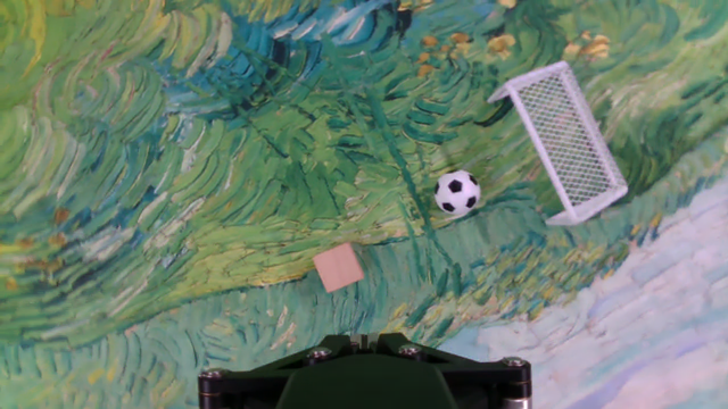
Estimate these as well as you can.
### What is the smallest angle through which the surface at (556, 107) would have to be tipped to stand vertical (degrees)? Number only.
87

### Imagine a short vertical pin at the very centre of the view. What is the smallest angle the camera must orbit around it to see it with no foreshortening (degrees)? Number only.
88

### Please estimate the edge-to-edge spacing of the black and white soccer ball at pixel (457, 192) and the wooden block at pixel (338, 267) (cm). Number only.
7.5

